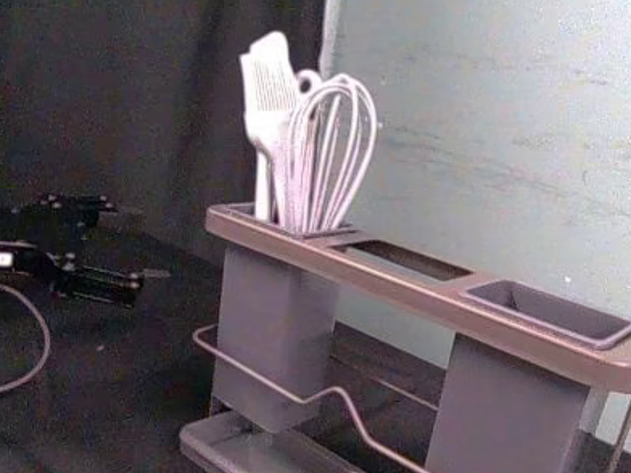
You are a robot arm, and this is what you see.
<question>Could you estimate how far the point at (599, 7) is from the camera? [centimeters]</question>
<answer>approximately 75.1 centimeters</answer>
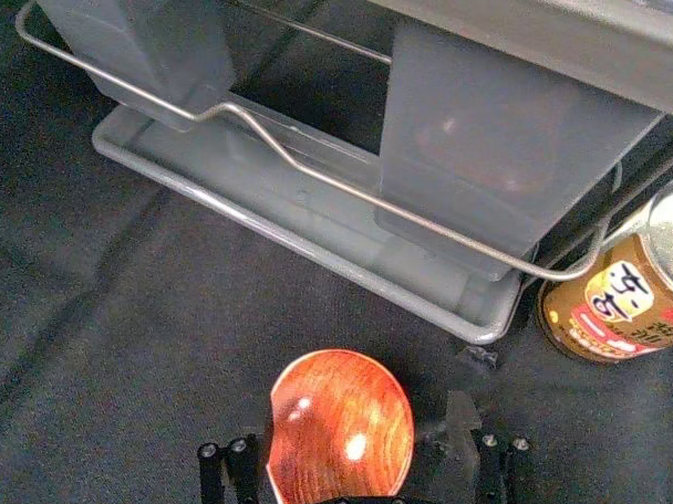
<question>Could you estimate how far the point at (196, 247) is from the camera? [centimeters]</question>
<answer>approximately 22.7 centimeters</answer>
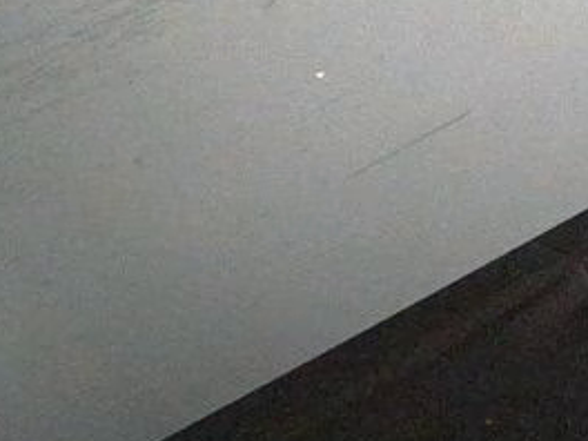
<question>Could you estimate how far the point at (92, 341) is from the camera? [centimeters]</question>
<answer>approximately 72.9 centimeters</answer>
